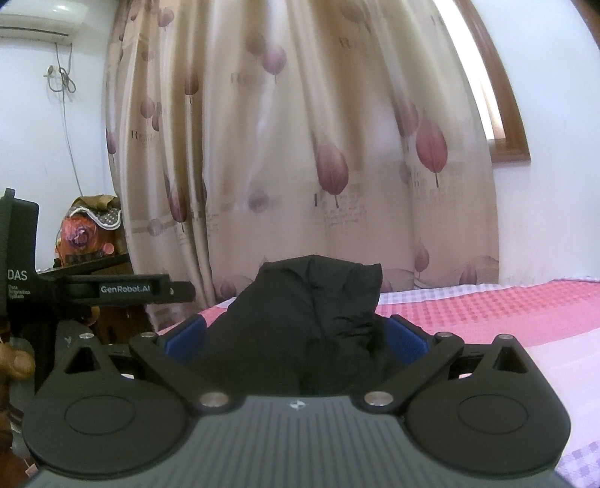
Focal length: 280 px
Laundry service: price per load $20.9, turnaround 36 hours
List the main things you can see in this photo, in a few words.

Gripper, black cloth, curtain, window, bed, air conditioner

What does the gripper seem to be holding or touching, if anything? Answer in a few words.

Seemingly a dark piece of fabric

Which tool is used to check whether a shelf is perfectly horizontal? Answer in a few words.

A spirit level

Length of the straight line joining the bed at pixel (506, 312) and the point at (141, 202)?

About 1292 mm

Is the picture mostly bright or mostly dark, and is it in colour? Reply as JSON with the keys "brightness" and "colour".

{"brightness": "bright", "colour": true}

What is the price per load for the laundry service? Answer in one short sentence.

The price per load is $20.9.

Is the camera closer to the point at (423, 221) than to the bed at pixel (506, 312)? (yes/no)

No

